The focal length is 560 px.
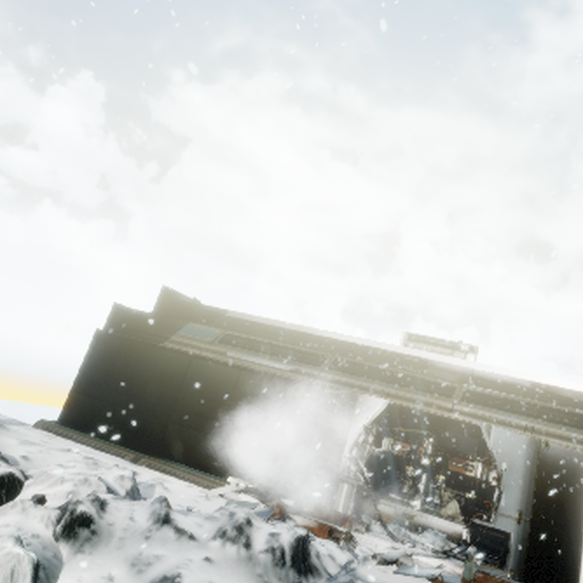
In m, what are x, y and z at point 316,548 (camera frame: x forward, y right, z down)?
(10.97, 0.57, 4.60)

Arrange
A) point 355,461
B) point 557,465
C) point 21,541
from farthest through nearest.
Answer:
point 355,461 → point 557,465 → point 21,541

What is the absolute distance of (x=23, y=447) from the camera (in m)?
13.8

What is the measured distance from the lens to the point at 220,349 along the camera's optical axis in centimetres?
1674

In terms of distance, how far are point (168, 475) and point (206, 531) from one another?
15.2 ft

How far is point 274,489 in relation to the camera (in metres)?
14.0

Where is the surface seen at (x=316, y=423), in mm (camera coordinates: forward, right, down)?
(14589, 749, 3218)

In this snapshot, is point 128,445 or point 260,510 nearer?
point 260,510

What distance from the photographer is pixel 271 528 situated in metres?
10.6

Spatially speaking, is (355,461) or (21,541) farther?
(355,461)

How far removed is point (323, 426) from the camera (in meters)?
14.5

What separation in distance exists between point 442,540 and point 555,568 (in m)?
2.40

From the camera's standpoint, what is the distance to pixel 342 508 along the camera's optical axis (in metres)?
13.6

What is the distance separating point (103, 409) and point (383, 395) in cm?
800

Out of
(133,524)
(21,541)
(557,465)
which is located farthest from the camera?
(557,465)

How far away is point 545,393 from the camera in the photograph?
1455 centimetres

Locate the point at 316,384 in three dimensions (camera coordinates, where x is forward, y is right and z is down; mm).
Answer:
(14901, 763, 2344)

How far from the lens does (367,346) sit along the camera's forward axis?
17.4 metres

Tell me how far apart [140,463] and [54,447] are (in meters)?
2.00

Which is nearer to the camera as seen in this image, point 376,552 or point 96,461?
point 376,552

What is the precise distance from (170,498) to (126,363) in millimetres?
5365

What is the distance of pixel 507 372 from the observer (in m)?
15.7

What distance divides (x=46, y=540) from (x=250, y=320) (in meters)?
10.6
